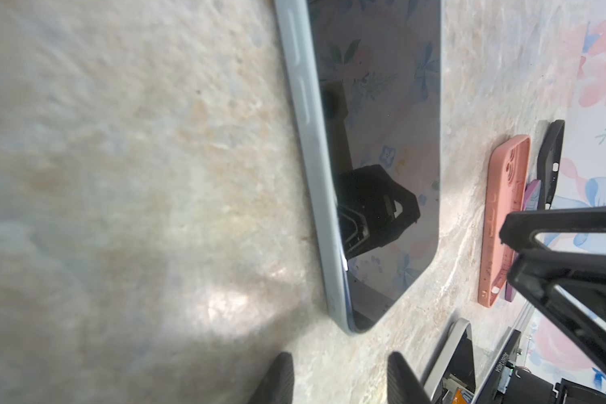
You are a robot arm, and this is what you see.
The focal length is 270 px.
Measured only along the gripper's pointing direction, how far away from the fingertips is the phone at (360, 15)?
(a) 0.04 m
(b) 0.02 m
a
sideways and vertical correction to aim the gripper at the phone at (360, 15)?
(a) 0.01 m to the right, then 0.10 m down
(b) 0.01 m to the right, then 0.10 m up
b
